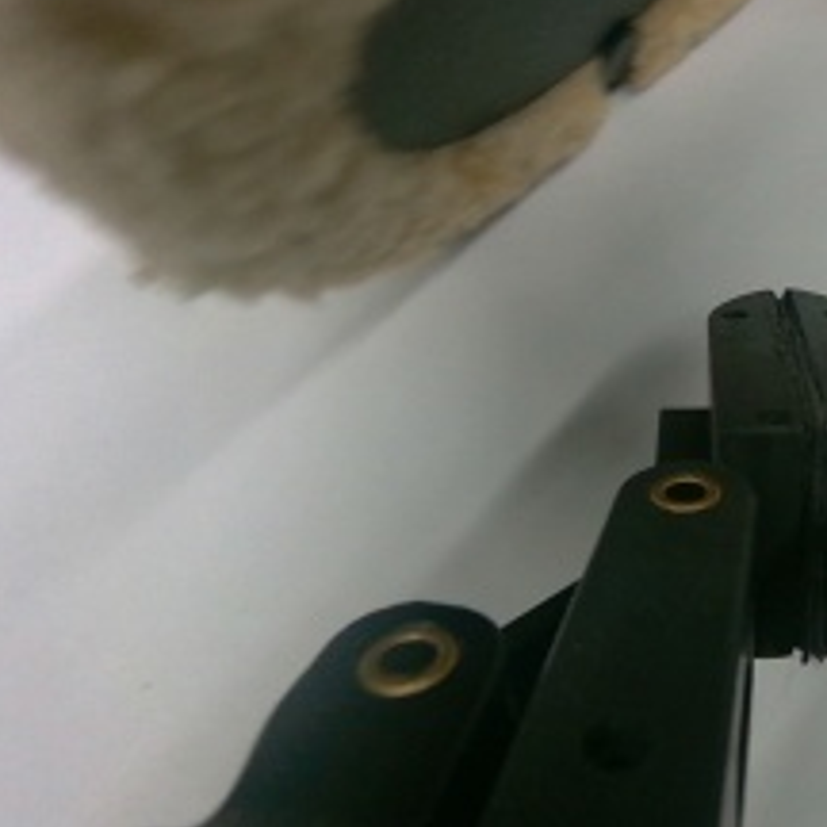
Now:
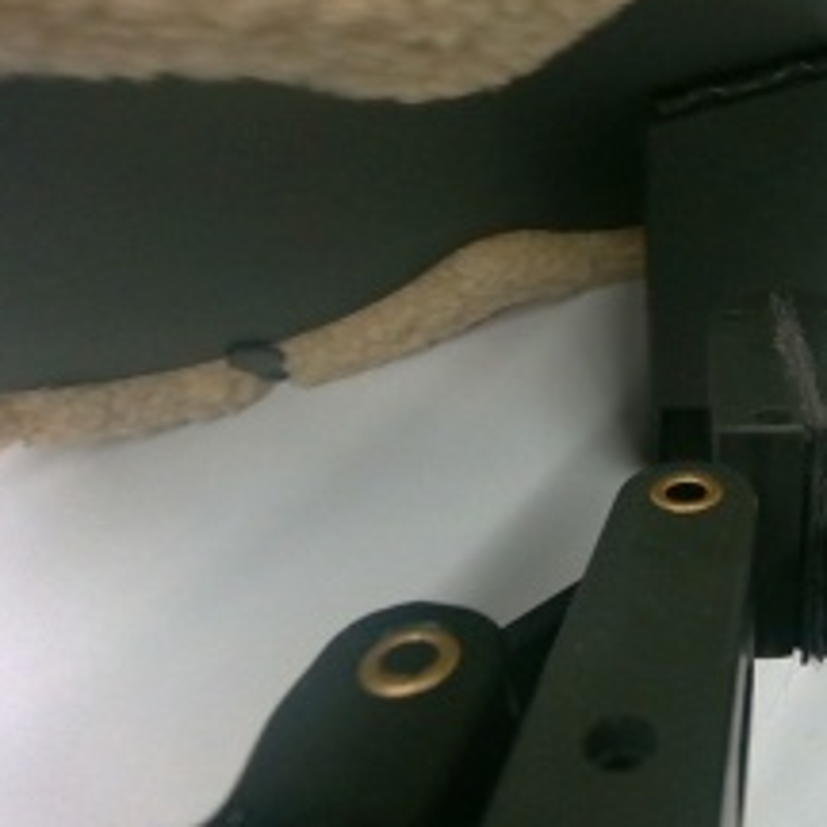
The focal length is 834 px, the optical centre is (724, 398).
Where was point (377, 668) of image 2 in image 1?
on the gripper
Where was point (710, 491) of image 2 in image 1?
on the gripper
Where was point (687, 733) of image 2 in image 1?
on the gripper
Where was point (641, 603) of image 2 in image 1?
on the gripper
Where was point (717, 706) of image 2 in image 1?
on the gripper
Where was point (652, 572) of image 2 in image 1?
on the gripper
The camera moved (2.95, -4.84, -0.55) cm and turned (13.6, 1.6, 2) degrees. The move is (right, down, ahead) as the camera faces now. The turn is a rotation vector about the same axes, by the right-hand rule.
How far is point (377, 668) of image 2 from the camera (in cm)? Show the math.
Match in image 1: it moves with the camera, so can't triangulate
Depth by eye: about 6.0 cm
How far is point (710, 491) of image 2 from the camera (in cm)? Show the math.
Match in image 1: it moves with the camera, so can't triangulate
Depth by eye: about 7.9 cm
